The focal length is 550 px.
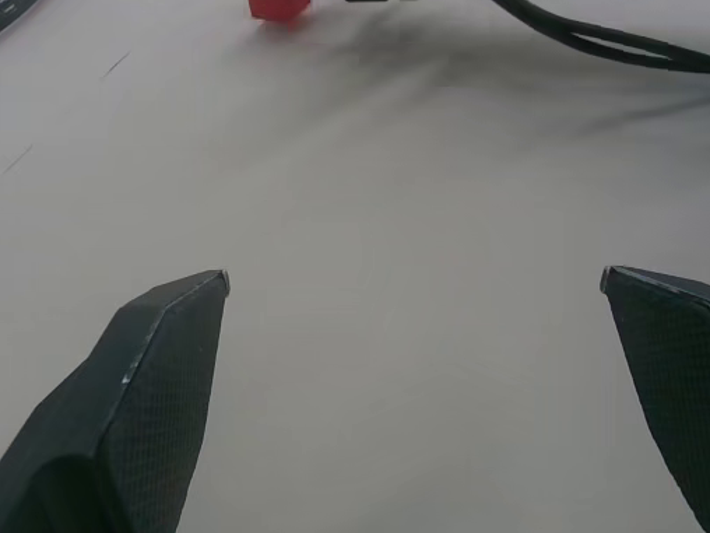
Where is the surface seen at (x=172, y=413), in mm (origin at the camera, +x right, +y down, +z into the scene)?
(-24, 19, 73)

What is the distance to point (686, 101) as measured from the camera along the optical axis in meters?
0.261

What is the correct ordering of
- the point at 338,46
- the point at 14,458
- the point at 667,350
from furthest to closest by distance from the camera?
the point at 338,46 → the point at 667,350 → the point at 14,458

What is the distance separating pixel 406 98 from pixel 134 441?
26.0 cm

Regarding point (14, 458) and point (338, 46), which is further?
point (338, 46)

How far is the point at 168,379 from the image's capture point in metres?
0.072

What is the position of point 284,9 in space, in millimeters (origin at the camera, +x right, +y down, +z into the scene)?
(-46, -169, 354)

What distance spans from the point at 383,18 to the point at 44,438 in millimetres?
350

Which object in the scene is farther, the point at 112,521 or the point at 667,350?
the point at 667,350

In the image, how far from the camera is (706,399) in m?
0.073

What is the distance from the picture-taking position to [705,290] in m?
0.081

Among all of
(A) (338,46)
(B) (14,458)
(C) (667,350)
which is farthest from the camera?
(A) (338,46)

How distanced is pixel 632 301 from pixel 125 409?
3.14 inches

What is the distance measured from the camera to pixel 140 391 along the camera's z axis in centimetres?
6.5

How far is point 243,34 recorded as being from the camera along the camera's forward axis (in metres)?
0.365

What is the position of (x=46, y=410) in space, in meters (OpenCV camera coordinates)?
(-0.035, 0.016, 0.062)

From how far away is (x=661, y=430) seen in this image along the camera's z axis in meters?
0.084

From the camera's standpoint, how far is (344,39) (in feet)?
1.123

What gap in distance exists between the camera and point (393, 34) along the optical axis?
339 millimetres

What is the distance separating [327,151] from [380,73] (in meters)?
0.073

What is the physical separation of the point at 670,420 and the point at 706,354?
14mm
